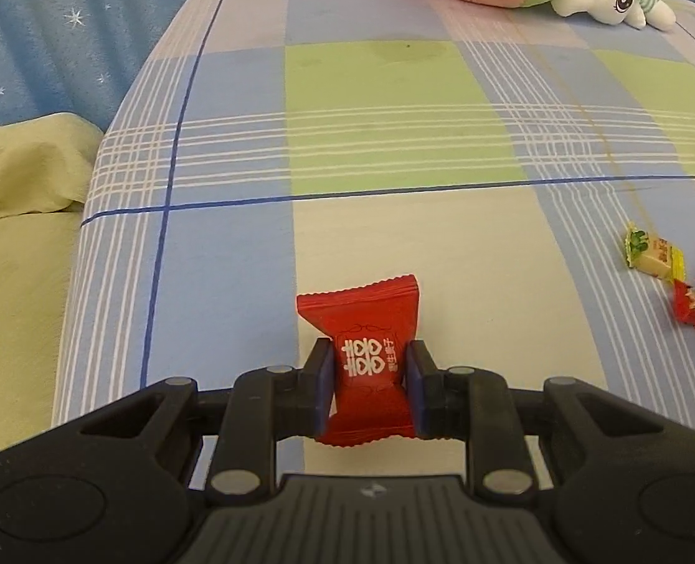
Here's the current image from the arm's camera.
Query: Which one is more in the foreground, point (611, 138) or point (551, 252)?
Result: point (551, 252)
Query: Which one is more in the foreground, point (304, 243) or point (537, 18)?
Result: point (304, 243)
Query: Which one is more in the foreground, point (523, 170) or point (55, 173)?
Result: point (523, 170)
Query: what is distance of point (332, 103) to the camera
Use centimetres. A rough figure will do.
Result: 31
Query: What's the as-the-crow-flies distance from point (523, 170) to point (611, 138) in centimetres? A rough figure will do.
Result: 9
